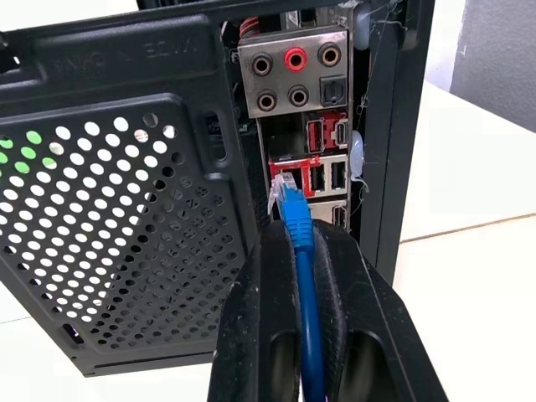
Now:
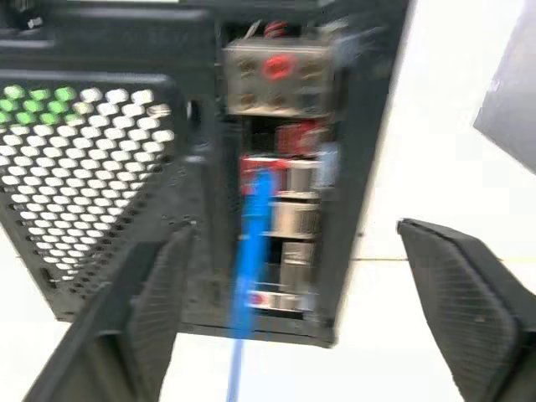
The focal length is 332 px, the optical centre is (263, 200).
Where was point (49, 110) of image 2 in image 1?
[49, 153]
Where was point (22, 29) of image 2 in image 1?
[5, 71]
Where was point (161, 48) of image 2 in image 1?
[163, 63]
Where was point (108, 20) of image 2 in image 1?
[100, 42]
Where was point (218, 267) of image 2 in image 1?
hidden
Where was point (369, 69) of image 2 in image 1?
[391, 44]
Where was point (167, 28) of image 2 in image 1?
[167, 40]
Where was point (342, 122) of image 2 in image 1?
[368, 107]
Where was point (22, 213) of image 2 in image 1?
[36, 271]
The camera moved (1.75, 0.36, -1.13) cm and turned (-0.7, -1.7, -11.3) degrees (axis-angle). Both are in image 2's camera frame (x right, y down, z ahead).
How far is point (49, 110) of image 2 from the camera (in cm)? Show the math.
Same point in image 1: (49, 153)
Lens distortion: small
With the camera's turn undone = (49, 153) rotated by (0.7, 1.7, 11.3) degrees = (76, 110)
Disparity in x = 76 - 49 = 27 px
Pixels from centre = 76 - 263 = -187 px
Depth = (focal length * move right - pixels from centre * move ahead) / disparity = (332 * 1.75 - (-187) * (-1.13)) / 27 = (581 - 211.31) / 27 = 369.69 / 27 = 13.7 cm
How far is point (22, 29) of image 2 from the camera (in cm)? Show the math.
Same point in image 1: (5, 71)
Lens distortion: small
With the camera's turn undone = (5, 71) rotated by (0.7, 1.7, 11.3) degrees = (49, 23)
Disparity in x = 49 - 22 = 27 px
Pixels from centre = 49 - 263 = -214 px
Depth = (focal length * move right - pixels from centre * move ahead) / disparity = (332 * 1.75 - (-214) * (-1.13)) / 27 = (581 - 241.82) / 27 = 339.18 / 27 = 12.6 cm
